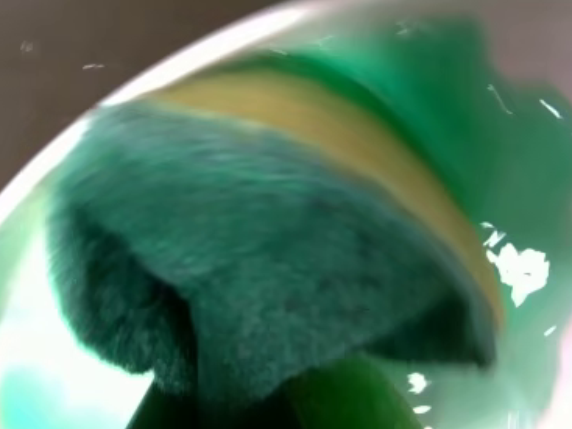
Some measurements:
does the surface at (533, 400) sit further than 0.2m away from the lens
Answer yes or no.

no

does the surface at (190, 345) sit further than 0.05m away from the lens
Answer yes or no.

yes

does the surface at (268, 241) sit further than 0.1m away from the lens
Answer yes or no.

no

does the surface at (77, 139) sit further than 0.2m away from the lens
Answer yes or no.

no

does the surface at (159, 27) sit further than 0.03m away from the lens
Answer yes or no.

yes

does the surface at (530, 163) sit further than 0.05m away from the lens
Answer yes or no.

yes

